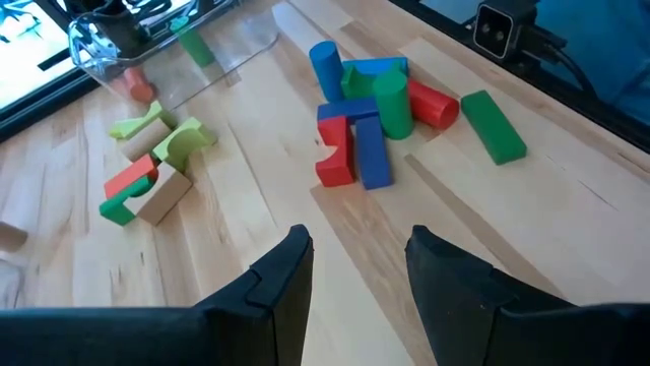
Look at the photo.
The real-world distance between the spot at (528, 72) and the spot at (142, 165) is approximately 16 inches.
As far as I can tell, the spot at (238, 192) is 14 inches from the camera.
How much farther the spot at (55, 126) is than the spot at (142, 165) from the camera: 7 inches.
Depth comparison of the spot at (318, 282) and the spot at (528, 72): the farther is the spot at (528, 72).
The spot at (397, 34) lies at roughly 16 inches from the camera.
Looking through the camera, the spot at (379, 112) is about 12 inches away.
